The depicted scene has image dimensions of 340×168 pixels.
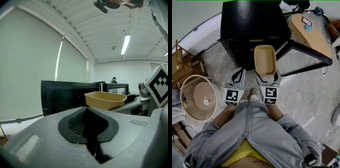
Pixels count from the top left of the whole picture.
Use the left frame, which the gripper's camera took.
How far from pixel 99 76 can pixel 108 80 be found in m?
0.715

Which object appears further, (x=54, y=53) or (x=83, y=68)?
(x=83, y=68)

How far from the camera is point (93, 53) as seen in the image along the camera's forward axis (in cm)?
252.3

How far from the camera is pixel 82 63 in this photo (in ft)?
7.233

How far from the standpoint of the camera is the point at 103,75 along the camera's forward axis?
310.9 cm

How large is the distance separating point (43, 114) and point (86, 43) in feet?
8.404

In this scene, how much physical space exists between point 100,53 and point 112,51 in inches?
25.46

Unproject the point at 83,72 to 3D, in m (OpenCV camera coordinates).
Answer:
(-0.023, -0.530, 2.275)

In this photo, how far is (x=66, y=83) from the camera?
8.52 inches

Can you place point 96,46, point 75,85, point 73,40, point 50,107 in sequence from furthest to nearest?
point 96,46 > point 73,40 > point 75,85 > point 50,107

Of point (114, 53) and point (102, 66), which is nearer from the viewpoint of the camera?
point (114, 53)

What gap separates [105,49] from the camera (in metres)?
2.144

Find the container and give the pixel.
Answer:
[105,99]

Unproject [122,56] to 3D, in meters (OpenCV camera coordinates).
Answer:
(2.372, -1.714, 2.308)

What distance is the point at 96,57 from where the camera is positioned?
2976mm

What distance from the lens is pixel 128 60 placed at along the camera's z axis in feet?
7.731

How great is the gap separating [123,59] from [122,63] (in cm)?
22.1

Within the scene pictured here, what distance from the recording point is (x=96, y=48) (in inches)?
84.18
